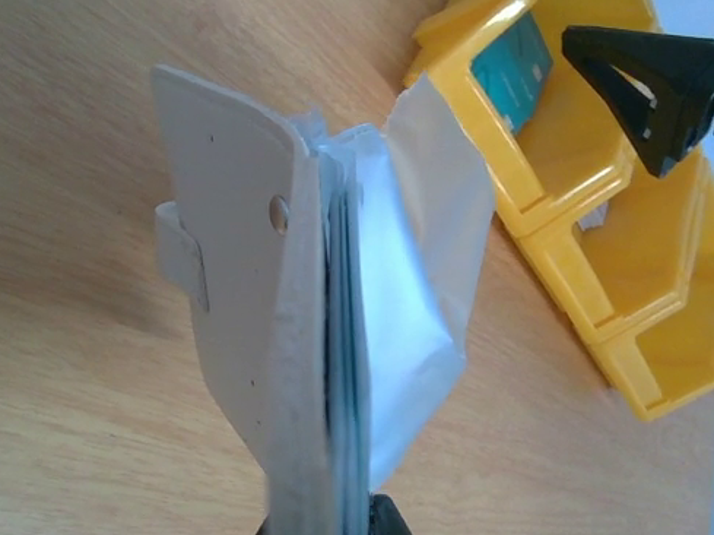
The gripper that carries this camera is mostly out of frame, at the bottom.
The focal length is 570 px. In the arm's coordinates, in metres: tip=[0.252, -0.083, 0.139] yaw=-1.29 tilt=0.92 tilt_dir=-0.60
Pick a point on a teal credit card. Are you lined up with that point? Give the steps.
Teal credit card: at (511, 67)
Going straight down, the gripper lands at: (54, 445)
Offset right in the image ≈ 0.258 m
Offset up in the image ≈ 0.220 m
Image right, in the arm's axes = (cos(yaw), sin(yaw)) = (cos(-1.29), sin(-1.29)) = (0.277, -0.961)
Image up, in the arm's axes = (-sin(yaw), cos(yaw)) = (0.961, 0.277)
Move = offset right × image right + offset up × image up = 0.258 × (0.277, -0.961) + 0.220 × (0.961, 0.277) = (0.283, -0.187) m
Target = tip + move = (0.252, -0.083) + (0.283, -0.187) = (0.535, -0.270) m
Length of the move = √(0.283² + (-0.187)²) = 0.339 m
Lined up (within 0.02 m)? 0.339 ≥ 0.02, so no
